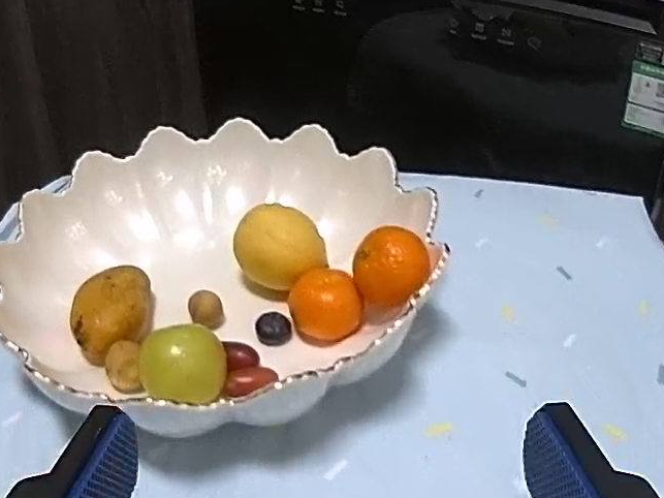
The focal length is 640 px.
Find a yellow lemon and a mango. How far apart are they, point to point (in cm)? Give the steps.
Yellow lemon: at (280, 246), depth ≈ 38.4 cm
Mango: at (112, 313), depth ≈ 34.8 cm
Difference in the image plane ≈ 10.2 cm
Depth difference = 38.4 - 34.8 = 3.6 cm
Total distance = √(difference in the image plane² + depth difference²) = √(10.2² + 3.6²) = 10.8 cm
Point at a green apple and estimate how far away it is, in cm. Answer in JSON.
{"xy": [182, 363], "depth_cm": 31.2}
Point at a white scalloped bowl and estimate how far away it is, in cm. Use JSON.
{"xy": [166, 203], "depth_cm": 46.4}
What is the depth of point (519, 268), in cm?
43.9
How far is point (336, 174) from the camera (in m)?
0.458
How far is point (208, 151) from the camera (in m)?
0.478
